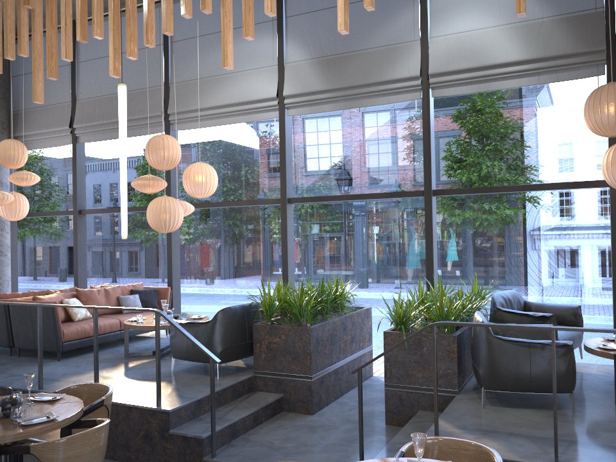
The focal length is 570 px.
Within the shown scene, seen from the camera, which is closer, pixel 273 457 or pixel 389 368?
pixel 273 457

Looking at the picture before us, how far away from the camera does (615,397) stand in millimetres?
4790

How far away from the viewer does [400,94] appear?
289 inches

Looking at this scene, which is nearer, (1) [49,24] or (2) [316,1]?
(1) [49,24]

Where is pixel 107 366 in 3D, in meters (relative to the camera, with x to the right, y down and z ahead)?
(-2.35, 1.59, 6.66)

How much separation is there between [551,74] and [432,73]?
137 centimetres

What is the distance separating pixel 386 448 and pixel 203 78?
20.6 ft

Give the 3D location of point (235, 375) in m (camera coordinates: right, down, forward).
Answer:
(-0.78, 1.55, 6.12)

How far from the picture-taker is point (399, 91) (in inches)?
288

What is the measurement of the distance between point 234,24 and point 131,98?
7.17ft

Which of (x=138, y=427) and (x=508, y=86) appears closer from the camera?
(x=138, y=427)

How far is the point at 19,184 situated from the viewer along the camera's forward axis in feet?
29.5

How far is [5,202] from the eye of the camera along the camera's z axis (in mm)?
8757

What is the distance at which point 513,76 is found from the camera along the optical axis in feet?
22.0

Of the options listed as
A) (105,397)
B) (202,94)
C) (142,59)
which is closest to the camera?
(105,397)

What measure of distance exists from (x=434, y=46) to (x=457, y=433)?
15.9 ft

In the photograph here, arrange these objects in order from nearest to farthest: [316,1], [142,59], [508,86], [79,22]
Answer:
[79,22], [508,86], [316,1], [142,59]

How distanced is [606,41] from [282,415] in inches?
211

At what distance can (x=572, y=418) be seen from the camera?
176 inches

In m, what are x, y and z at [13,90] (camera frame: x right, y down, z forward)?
(-5.52, -2.64, 10.65)

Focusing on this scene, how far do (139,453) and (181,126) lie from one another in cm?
532

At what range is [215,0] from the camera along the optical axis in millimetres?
8627

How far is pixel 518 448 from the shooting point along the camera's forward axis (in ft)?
12.7
